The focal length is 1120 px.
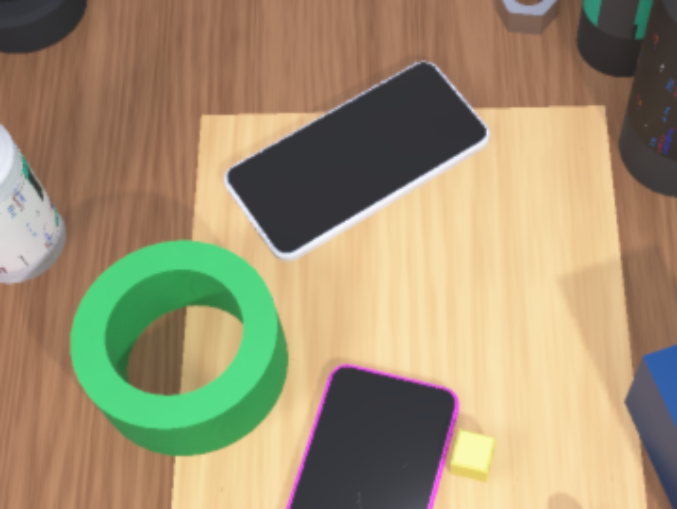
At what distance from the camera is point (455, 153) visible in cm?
71.0

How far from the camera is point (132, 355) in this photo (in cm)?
67.5

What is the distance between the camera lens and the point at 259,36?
77.8 cm

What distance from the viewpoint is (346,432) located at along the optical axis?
2.066 ft

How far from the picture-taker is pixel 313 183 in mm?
709

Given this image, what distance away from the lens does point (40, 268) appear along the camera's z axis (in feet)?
2.302

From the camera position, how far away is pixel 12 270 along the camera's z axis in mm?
691

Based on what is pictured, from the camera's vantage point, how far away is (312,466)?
622 mm
